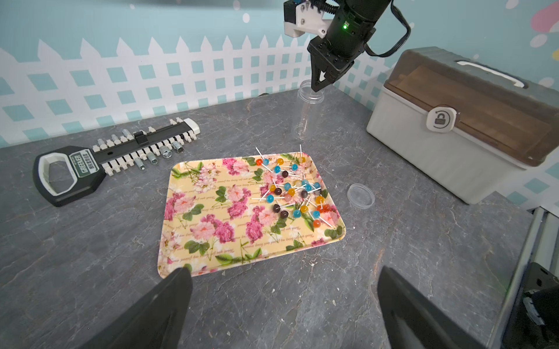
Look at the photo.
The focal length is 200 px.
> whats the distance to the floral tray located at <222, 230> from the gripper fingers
25 cm
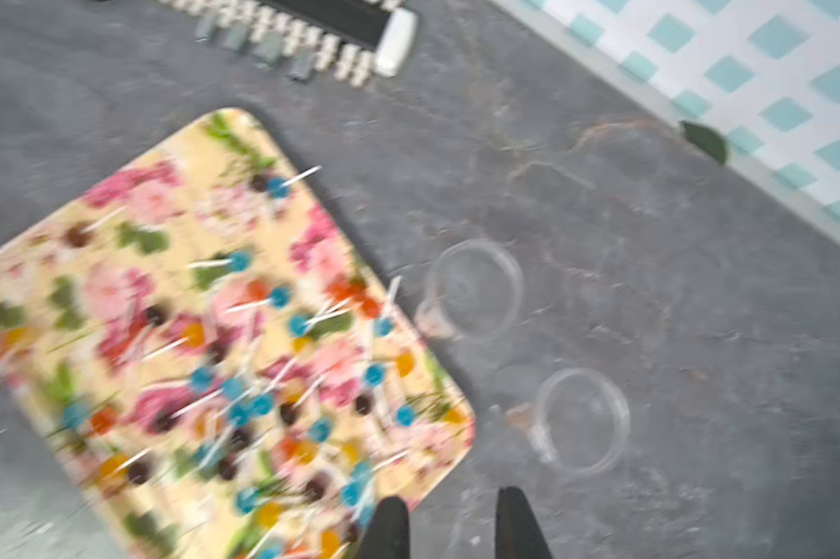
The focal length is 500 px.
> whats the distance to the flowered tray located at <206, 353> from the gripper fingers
30 cm
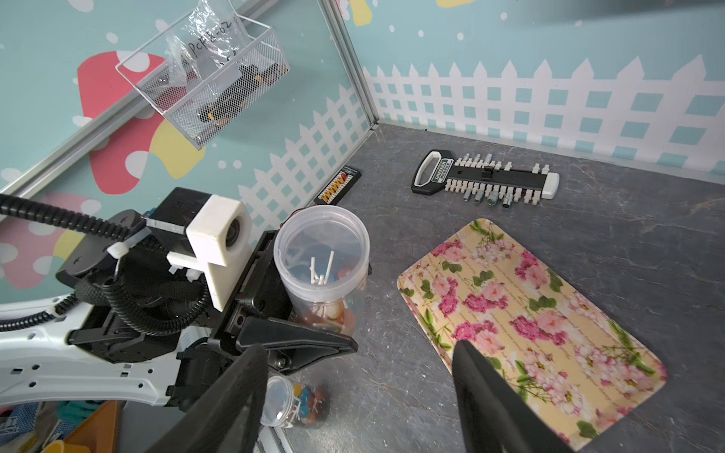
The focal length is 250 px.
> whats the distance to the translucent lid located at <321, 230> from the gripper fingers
8 cm
